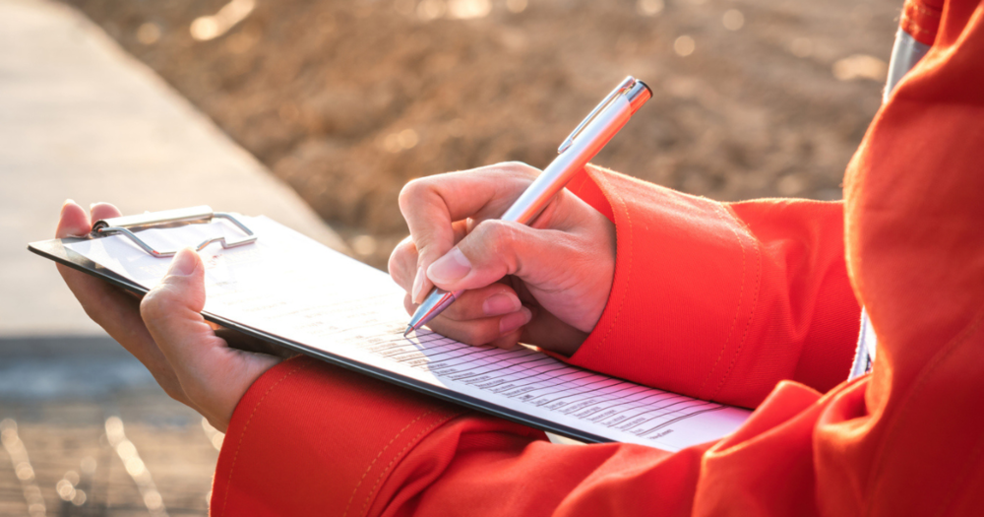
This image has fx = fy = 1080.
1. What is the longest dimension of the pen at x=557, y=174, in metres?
around 0.14 metres
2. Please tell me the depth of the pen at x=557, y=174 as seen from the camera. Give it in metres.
Close to 0.44 metres.
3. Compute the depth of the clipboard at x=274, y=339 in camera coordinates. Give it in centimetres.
It's about 38 centimetres away.
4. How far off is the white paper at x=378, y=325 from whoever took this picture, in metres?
Approximately 0.43 metres.
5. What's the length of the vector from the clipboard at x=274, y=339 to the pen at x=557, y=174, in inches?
It comes to 5 inches.
